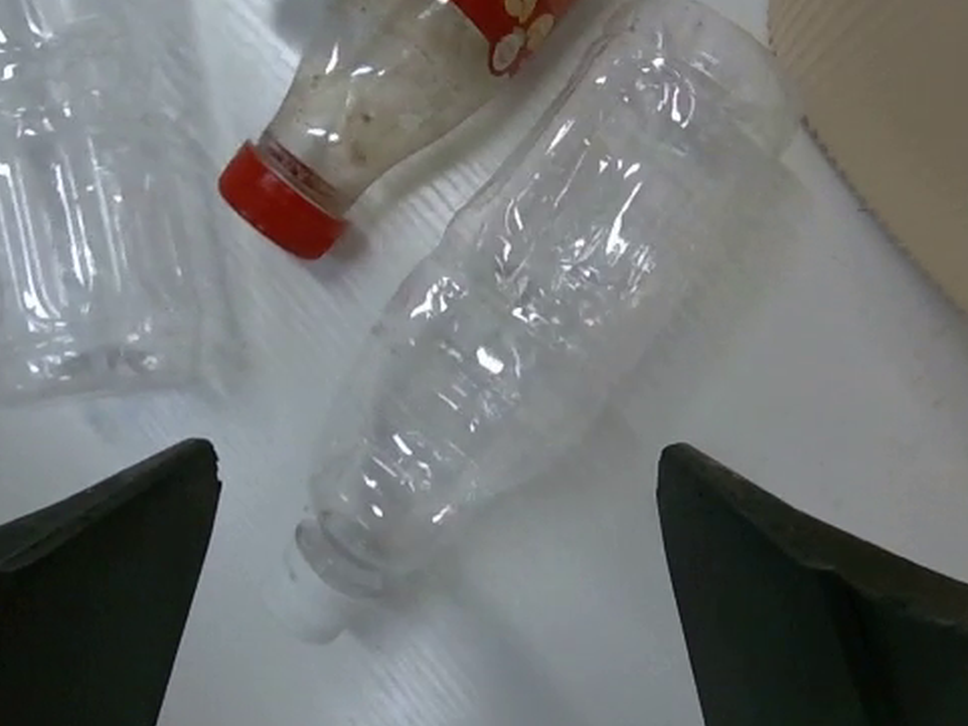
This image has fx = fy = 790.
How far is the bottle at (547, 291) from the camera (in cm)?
22.7
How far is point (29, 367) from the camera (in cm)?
22.2
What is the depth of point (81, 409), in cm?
27.7
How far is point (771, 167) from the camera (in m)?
0.25
